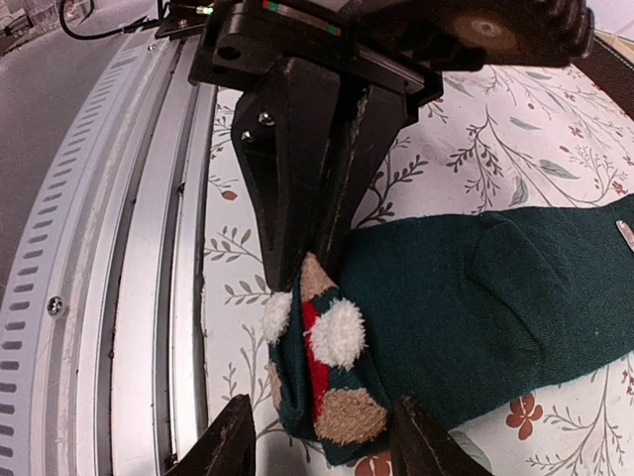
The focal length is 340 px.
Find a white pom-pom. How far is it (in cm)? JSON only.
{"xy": [338, 334], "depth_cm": 9.4}
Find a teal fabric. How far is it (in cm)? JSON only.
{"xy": [489, 307], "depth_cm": 11.6}
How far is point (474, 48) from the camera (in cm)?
7.1
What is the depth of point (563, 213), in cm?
14.8
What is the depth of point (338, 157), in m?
0.12
